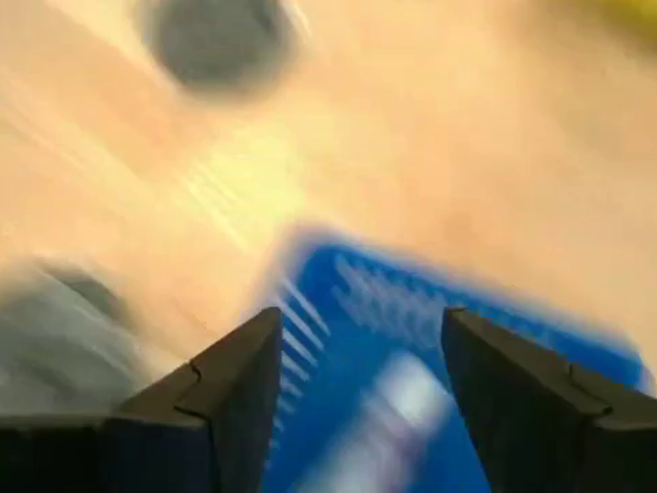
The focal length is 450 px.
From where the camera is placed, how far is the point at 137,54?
0.284m

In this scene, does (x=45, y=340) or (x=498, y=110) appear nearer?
(x=45, y=340)

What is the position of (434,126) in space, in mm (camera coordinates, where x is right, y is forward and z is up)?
(59, 252, 67)

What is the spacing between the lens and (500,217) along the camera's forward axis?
0.227 m

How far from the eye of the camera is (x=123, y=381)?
0.197 metres

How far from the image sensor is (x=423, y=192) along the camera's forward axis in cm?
23.5

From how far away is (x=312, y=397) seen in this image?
0.195 m

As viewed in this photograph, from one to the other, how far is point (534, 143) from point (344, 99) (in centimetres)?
10.8

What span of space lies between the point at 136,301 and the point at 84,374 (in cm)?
3.9

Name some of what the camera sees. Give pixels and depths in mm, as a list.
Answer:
- tray (344, 280): 217 mm

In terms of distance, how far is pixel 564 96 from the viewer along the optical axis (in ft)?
0.840

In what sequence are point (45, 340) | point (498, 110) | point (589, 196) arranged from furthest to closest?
1. point (498, 110)
2. point (589, 196)
3. point (45, 340)

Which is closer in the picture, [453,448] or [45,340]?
[453,448]

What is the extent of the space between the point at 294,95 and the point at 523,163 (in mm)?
134

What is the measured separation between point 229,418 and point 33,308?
200 mm

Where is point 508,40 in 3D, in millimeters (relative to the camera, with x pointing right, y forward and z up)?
(110, 276, 126)

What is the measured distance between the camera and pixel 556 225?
0.224 m

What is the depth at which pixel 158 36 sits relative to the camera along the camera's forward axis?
28.9cm
